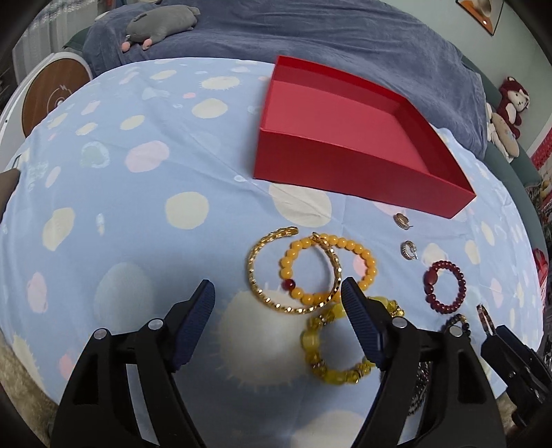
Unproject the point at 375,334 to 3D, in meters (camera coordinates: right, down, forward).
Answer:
(0.039, 0.043, 0.069)

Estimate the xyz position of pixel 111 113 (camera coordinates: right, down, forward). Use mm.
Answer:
(-232, -155, 201)

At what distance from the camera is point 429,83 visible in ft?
2.56

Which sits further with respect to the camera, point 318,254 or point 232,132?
point 232,132

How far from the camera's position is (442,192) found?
6.36 inches

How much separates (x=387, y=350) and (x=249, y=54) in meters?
0.92

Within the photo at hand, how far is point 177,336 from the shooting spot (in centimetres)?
6.5

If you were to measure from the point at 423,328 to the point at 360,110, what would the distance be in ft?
1.04

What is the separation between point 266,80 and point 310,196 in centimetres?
25.6

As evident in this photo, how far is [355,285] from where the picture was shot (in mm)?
103

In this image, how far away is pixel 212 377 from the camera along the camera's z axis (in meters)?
0.09

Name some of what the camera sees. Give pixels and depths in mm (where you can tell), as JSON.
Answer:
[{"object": "grey plush toy", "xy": [159, 27]}, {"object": "gold chain bangle", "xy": [250, 270]}, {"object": "orange bead bracelet", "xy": [368, 261]}, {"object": "empty red box", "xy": [345, 137], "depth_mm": 232}, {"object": "yellow bead bracelet", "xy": [310, 344]}]

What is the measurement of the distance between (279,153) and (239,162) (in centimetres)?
4.8

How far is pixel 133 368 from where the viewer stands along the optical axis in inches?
3.27

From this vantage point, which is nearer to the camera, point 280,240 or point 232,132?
point 280,240

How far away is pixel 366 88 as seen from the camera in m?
0.29

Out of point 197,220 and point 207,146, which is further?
point 207,146

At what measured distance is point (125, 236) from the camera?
0.411 feet
